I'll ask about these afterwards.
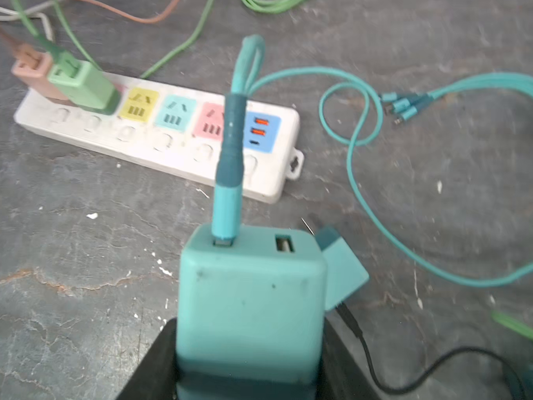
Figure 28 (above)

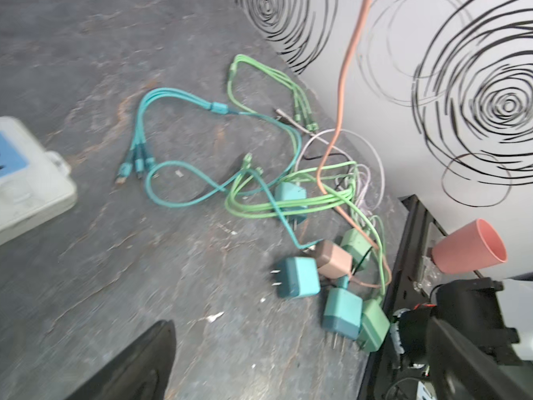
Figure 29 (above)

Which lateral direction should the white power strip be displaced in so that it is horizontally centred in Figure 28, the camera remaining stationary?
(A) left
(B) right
(B) right
